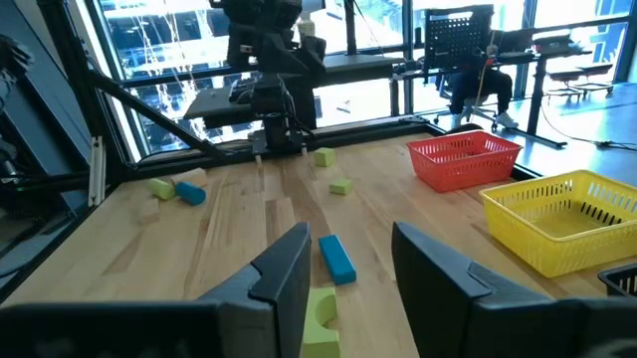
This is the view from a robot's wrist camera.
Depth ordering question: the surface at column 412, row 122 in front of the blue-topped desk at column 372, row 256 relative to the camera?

not in this picture

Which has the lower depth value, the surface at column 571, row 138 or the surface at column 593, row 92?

the surface at column 571, row 138

